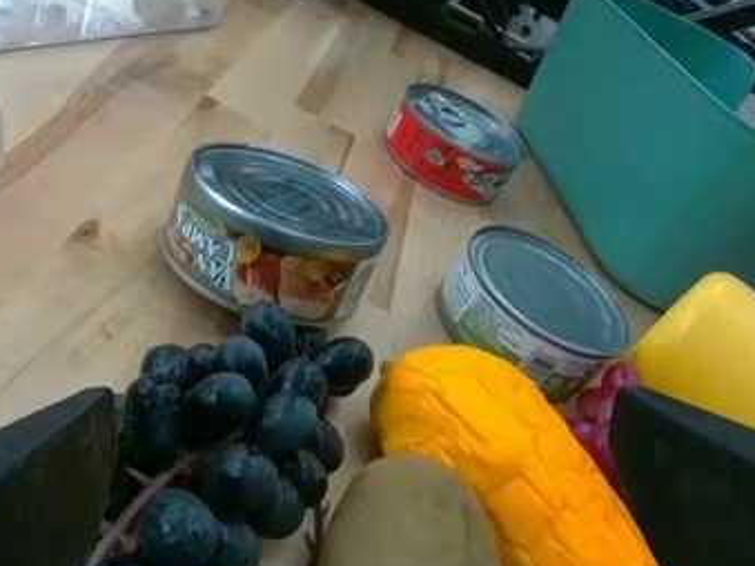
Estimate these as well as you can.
Q1. Which horizontal direction in the frame leads the black grapes at (x=232, y=451) to the orange-yellow fruit at (x=522, y=484)?
A. left
B. right
A1. B. right

Q2. What direction should the gripper shift laterally to get farther from the brownish fruit at (x=410, y=562)?
A. left
B. right
A2. A. left

Q3. Assuming the brownish fruit at (x=410, y=562) stays put, should the black grapes at (x=232, y=451) be carried down or up in the picture to reach it?
A. down
B. up
A3. A. down

Q4. To widen the gap from the orange-yellow fruit at (x=522, y=484), which vertical direction should the gripper move in the picture?
A. down
B. up
A4. B. up

